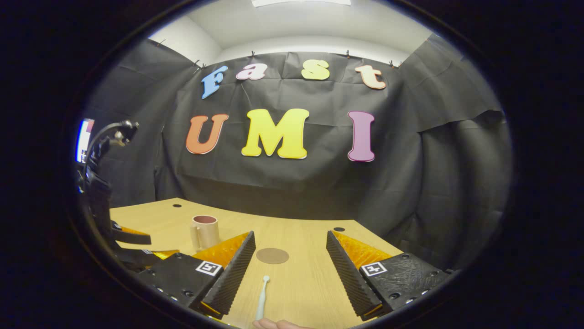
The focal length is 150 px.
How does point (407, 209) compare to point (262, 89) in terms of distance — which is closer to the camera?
point (407, 209)

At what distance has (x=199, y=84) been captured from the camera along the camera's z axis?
87.1 cm

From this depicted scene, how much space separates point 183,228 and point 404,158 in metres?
1.124

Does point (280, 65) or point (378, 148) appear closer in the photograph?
point (378, 148)

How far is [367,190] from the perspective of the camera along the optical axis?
2.236 ft

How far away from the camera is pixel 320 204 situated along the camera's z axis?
2.322 feet

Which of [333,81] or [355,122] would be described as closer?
[355,122]

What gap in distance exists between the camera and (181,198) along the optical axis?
2.422ft

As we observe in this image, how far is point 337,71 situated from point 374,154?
75.8 centimetres

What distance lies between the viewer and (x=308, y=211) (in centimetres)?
71.2

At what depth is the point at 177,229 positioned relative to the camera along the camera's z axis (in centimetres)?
36.0

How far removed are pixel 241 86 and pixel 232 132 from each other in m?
0.432

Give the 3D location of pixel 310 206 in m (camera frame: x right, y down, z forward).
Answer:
(0.085, 0.218, 0.710)

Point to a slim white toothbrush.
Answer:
(261, 297)

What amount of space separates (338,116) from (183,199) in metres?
1.121

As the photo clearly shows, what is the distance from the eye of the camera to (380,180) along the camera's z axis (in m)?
0.673

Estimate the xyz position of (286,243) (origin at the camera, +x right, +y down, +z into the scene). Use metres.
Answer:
(-0.024, 0.281, 0.424)

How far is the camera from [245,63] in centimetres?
90.2
